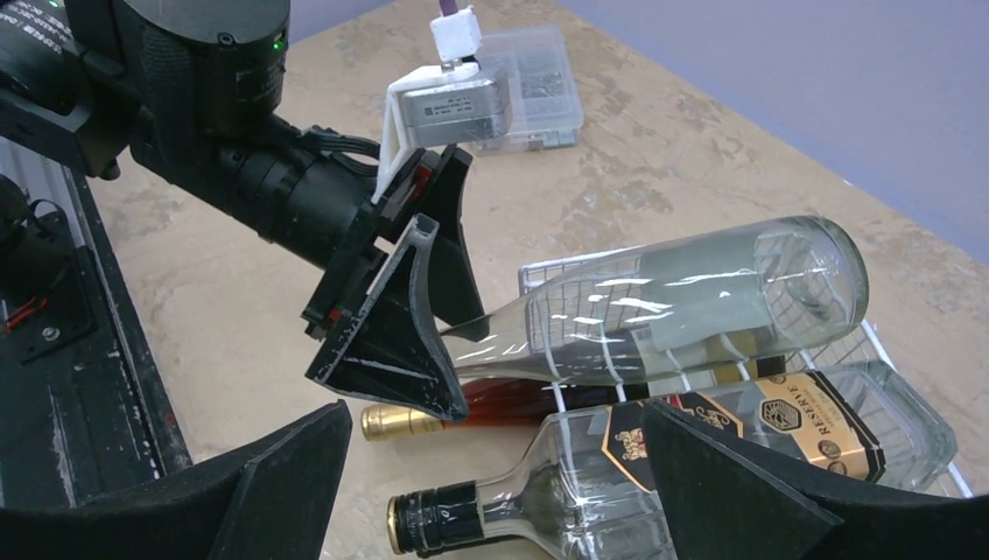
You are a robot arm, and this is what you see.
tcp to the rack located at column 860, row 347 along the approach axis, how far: 114 millimeters
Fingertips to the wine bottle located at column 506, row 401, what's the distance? 245 millimeters
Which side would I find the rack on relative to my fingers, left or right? right
